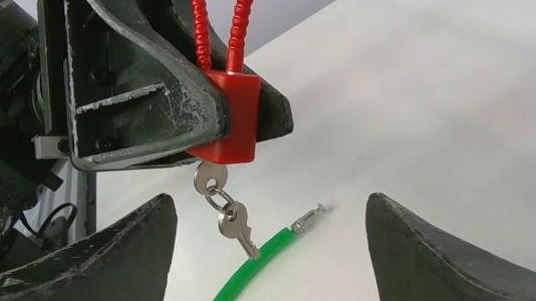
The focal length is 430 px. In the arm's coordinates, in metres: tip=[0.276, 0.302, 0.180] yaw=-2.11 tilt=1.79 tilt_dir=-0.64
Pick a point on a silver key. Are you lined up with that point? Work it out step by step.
Silver key: at (212, 174)
Spot straight below the gripper: (268, 202)
Error right in the image ≈ -0.018 m
Error up in the image ≈ 0.014 m
Image right, in the arm's axes = (cos(yaw), sin(yaw)) = (cos(-2.11), sin(-2.11)) = (-0.513, -0.858)
Image up, in the arm's axes = (-sin(yaw), cos(yaw)) = (0.858, -0.513)
Move = error right * image right + error up * image up = -0.018 * (-0.513, -0.858) + 0.014 * (0.858, -0.513) = (0.021, 0.008) m
Goal = tip + move = (0.276, 0.302) + (0.021, 0.008) = (0.297, 0.310) m
Length of the move = sqrt(0.021^2 + 0.008^2) = 0.022 m
Lined up (within 0.02 m)? 0.022 >= 0.02, so no
